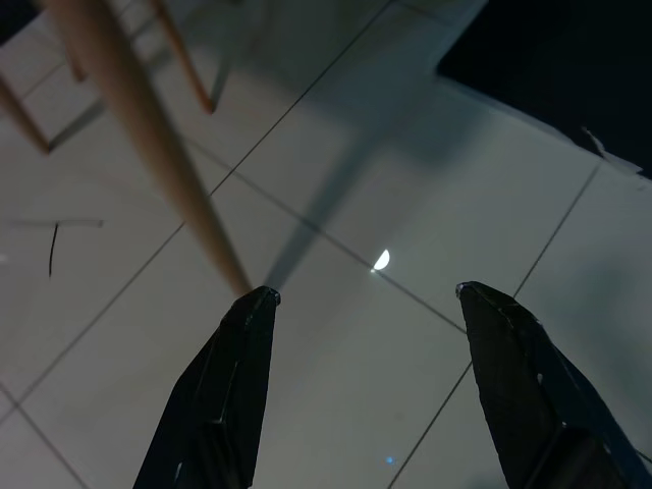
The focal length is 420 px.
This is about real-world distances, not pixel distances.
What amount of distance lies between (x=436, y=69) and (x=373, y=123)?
0.199 meters

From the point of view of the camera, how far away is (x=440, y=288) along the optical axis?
74.3cm

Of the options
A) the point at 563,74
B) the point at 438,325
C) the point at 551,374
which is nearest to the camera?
the point at 551,374

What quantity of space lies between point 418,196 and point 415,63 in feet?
1.106

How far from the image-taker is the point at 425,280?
29.67 inches

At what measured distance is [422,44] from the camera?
965 millimetres

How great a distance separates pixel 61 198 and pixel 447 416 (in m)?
0.898

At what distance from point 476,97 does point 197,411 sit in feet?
3.134

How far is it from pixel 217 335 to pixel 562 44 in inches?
43.22

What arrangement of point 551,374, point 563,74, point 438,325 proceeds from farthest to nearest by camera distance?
point 563,74 > point 438,325 > point 551,374

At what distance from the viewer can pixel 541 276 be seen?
72.9 cm

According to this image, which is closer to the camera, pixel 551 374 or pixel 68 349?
pixel 551 374

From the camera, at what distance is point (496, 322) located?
90 mm

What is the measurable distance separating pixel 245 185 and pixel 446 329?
19.46 inches

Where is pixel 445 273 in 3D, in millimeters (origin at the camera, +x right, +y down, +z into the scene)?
(208, 53, 755)

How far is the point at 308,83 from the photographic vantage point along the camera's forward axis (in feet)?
3.143

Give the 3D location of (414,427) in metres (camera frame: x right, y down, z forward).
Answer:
(0.131, 0.290, 0.656)

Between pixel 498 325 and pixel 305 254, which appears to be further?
pixel 305 254

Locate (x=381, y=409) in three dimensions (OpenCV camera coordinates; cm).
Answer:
(8.2, 26.8, 67.4)

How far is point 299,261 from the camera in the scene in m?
0.799

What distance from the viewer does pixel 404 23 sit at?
39.17 inches

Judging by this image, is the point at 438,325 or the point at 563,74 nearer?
the point at 438,325

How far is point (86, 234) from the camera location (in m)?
0.865
